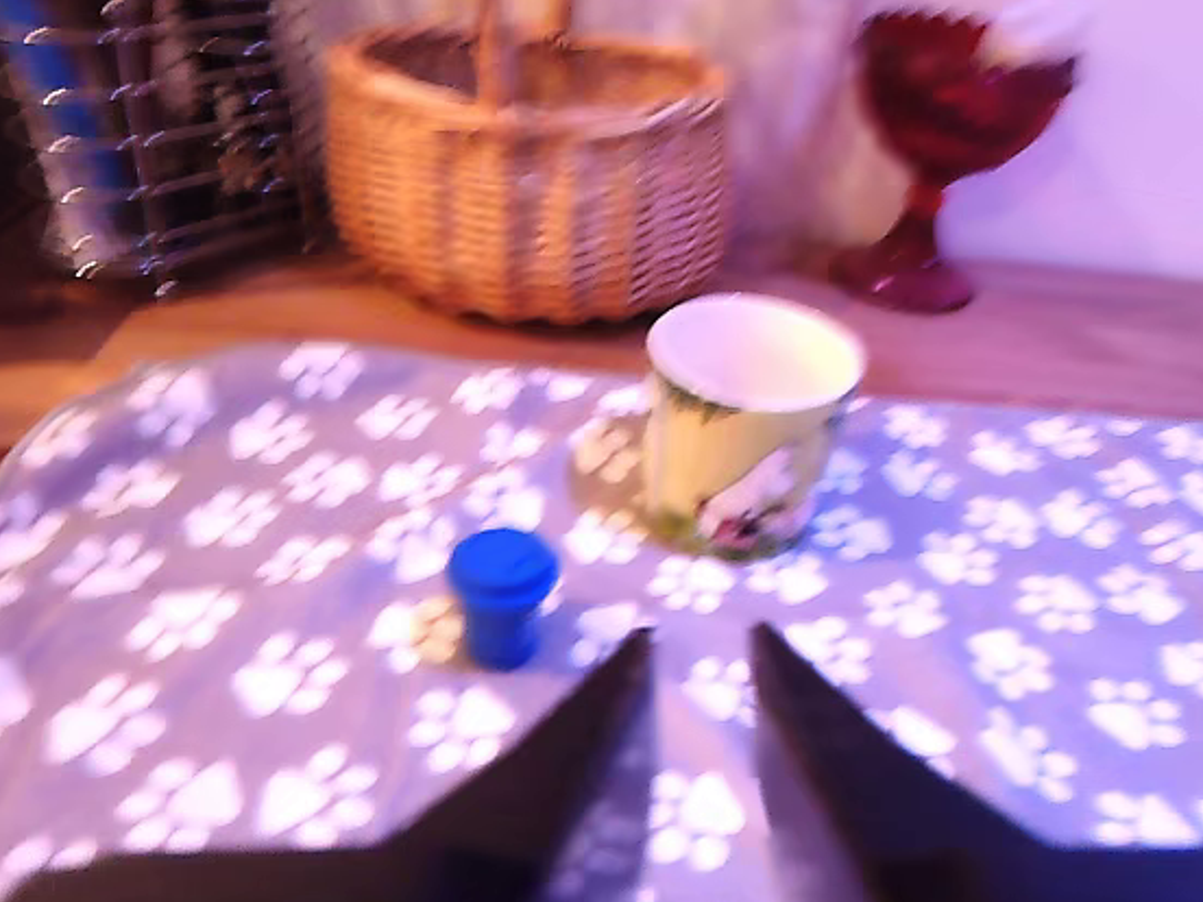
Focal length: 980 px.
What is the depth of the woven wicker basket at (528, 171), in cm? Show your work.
True size ~ 20.3 cm
Opposite edges: (325, 116), (726, 116)
Apparent size = 726 - 325 = 401 px
Depth = focal length * true size / apparent size = 980 * 20.3 / 401 = 49.6 cm
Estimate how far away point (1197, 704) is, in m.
0.352
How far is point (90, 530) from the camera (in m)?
0.363
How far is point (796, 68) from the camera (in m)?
0.614
